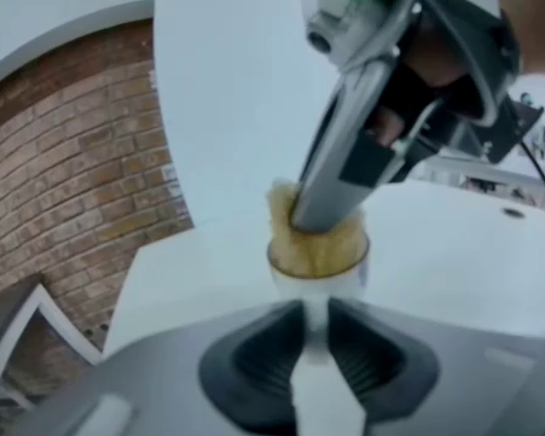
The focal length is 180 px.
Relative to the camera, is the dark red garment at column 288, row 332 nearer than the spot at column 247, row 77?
not in this picture

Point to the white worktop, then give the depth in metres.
column 456, row 253, 0.180 metres

